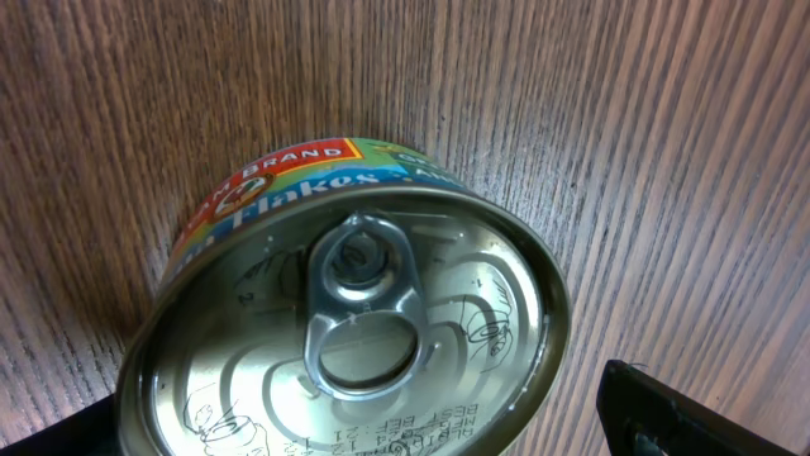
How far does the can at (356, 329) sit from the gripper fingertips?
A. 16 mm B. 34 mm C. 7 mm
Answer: B
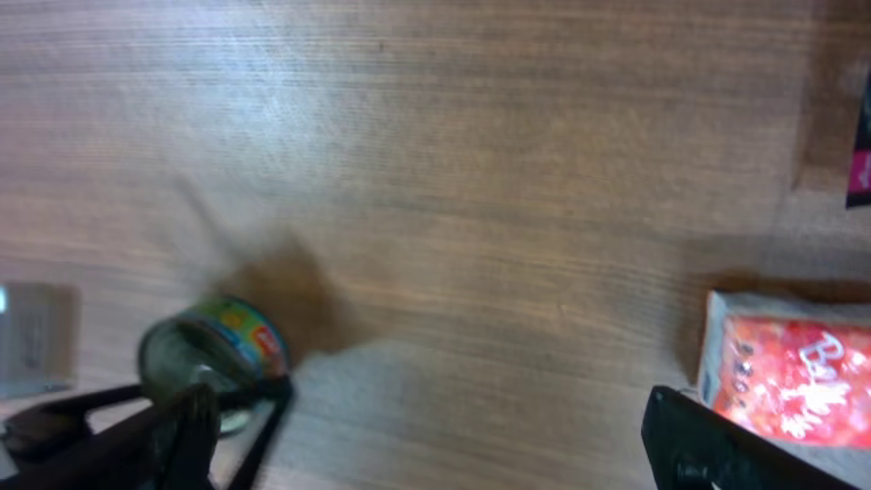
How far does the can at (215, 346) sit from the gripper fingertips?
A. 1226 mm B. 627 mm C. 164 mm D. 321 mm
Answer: C
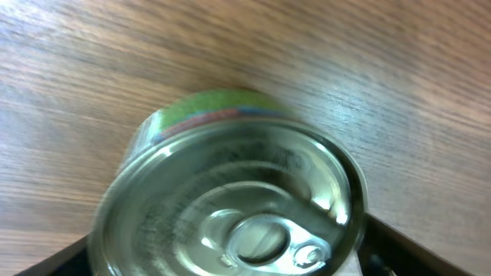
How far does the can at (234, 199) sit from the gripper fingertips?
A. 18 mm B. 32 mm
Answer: B
